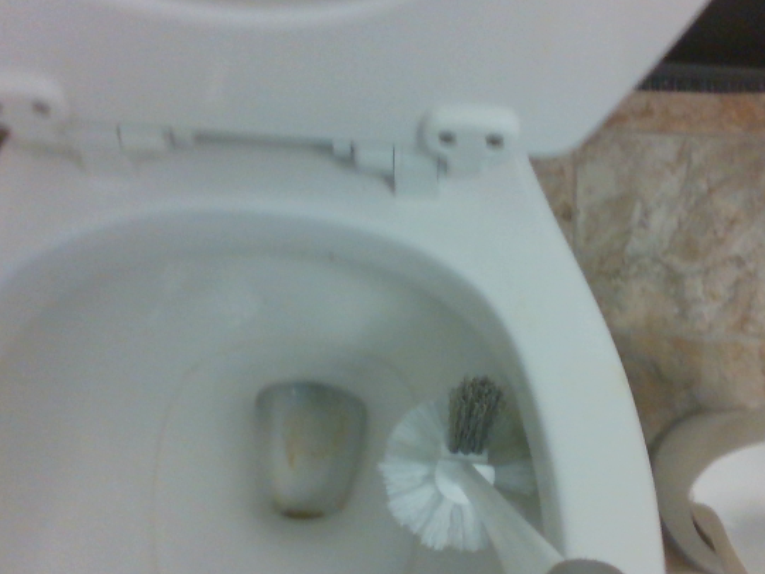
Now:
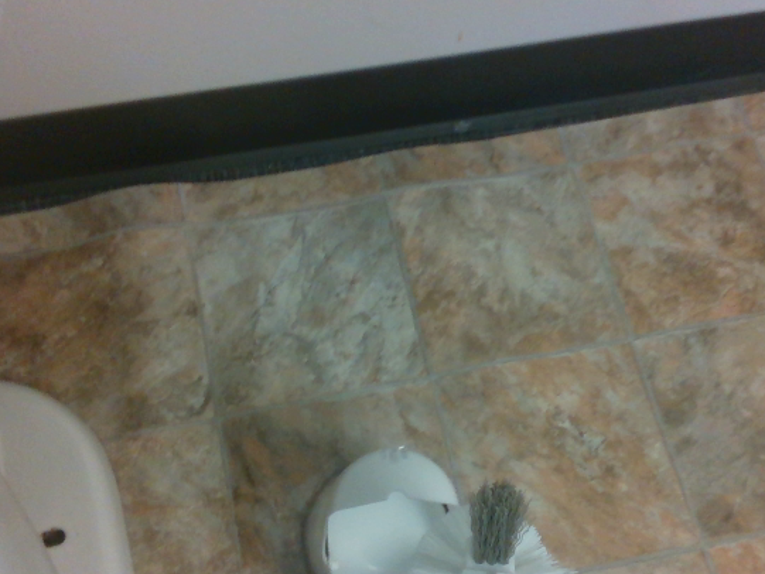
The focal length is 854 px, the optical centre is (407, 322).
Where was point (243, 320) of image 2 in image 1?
[614, 235]
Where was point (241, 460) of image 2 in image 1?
hidden
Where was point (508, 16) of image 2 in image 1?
out of view
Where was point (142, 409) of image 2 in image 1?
hidden
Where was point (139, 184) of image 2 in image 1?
hidden
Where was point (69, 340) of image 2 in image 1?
hidden
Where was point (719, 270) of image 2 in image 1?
out of view
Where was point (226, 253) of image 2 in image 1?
[607, 164]
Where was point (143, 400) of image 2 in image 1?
hidden
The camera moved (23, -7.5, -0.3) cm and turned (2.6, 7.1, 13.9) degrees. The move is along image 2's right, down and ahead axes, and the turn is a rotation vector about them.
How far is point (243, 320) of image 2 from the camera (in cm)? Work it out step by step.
Match in image 1: (614, 235)
Lens distortion: small
Corrected for the turn = (614, 235) rotated by (-2.6, -7.1, -13.9) degrees = (484, 242)
Parallax in x = 484 − 243 = 241 px
Pixels from centre = 484 − 407 = 77 px
Depth = (focal length × move right − pixels from centre × move ahead) ÷ parallax = (854 × 23 − 77 × (-0.3)) ÷ 241 = (19642 − (-23.1)) ÷ 241 = 19665.1 ÷ 241 = 81.6 cm
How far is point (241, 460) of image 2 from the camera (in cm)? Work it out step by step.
Match in image 1: hidden, so can't triangulate
Depth ≈ 77.0 cm
